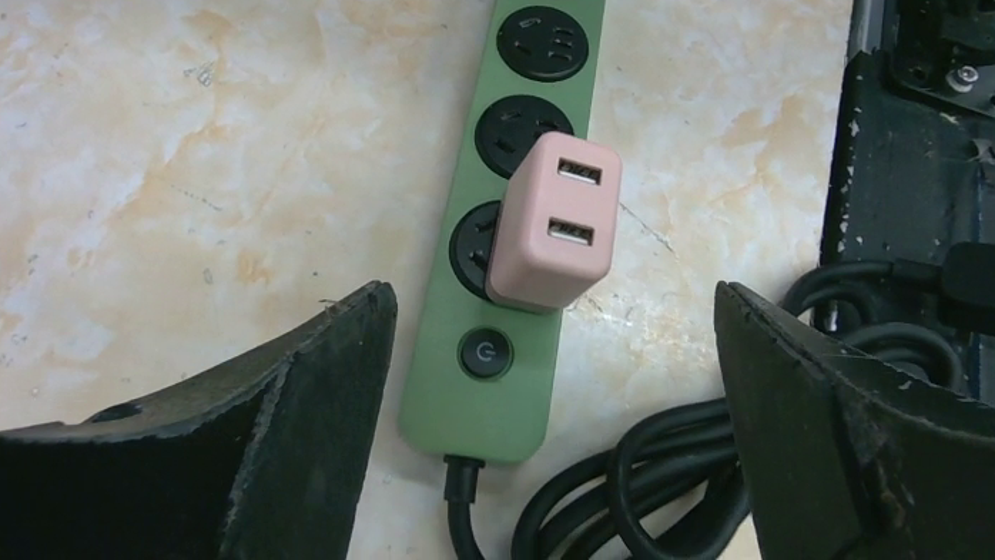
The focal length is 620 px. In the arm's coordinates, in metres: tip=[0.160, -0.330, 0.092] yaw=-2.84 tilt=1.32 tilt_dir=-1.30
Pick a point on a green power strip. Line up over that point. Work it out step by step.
Green power strip: pixel (473, 413)
Where the gripper would land: (534, 351)
Gap right in the picture ≈ -0.018 m
Gap up in the picture ≈ -0.020 m
Picture right, in the arm's axes = (cos(yaw), sin(yaw)) = (cos(-2.84), sin(-2.84)) = (-0.955, -0.297)
Picture up, in the arm's axes = (-sin(yaw), cos(yaw)) = (0.297, -0.955)
Move = gap right × picture right + gap up × picture up = -0.018 × (-0.955, -0.297) + (-0.020) × (0.297, -0.955) = (0.011, 0.024) m
Goal = tip + move = (0.160, -0.330) + (0.011, 0.024) = (0.171, -0.306) m
Length of the move = √(0.011² + 0.024²) = 0.026 m
Lined up to begin with (within 0.02 m)? 0.026 ≥ 0.02, so no
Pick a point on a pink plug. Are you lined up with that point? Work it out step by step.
Pink plug: pixel (553, 242)
Where the gripper would land: (534, 351)
Gap right in the picture ≈ 0.001 m
Gap up in the picture ≈ 0.016 m
Picture right, in the arm's axes = (cos(yaw), sin(yaw)) = (cos(-2.84), sin(-2.84)) = (-0.955, -0.297)
Picture up, in the arm's axes = (-sin(yaw), cos(yaw)) = (0.297, -0.955)
Move = gap right × picture right + gap up × picture up = 0.001 × (-0.955, -0.297) + 0.016 × (0.297, -0.955) = (0.004, -0.016) m
Goal = tip + move = (0.160, -0.330) + (0.004, -0.016) = (0.164, -0.346) m
Length of the move = √(0.004² + (-0.016)²) = 0.016 m
Lined up (within 0.02 m)? 0.016 < 0.02, so yes
